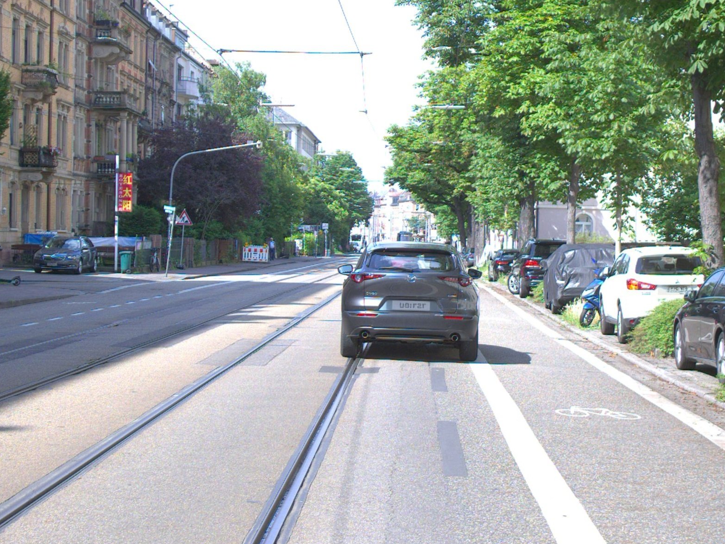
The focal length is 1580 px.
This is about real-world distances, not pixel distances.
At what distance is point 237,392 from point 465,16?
37.6 metres

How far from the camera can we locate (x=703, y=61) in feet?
72.8

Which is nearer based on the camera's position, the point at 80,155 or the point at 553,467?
the point at 553,467

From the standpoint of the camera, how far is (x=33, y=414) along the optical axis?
13282mm

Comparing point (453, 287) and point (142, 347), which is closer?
point (453, 287)

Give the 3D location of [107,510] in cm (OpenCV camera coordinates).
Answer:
(-141, 132, 877)

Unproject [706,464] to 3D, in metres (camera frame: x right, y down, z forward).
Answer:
(2.49, 1.39, 11.52)

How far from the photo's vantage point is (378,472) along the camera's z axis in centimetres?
1031

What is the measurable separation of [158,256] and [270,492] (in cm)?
6028

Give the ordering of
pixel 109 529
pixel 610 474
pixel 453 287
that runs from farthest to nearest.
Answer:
pixel 453 287
pixel 610 474
pixel 109 529

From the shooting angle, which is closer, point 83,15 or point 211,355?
point 211,355

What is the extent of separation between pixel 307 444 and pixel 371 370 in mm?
6790

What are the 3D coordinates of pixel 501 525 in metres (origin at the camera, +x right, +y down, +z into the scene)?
(0.74, 1.35, 8.50)

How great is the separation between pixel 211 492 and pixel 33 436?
8.96 ft

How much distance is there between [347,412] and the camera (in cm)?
1389

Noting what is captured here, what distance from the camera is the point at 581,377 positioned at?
746 inches

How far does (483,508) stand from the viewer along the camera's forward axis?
30.2ft

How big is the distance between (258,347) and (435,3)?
34246 millimetres

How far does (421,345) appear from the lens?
67.1ft

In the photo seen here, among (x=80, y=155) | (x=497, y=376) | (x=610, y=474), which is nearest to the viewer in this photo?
(x=610, y=474)

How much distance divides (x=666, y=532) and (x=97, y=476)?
3.60 meters

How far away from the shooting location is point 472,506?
9.07 metres

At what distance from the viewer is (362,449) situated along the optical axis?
11.5m
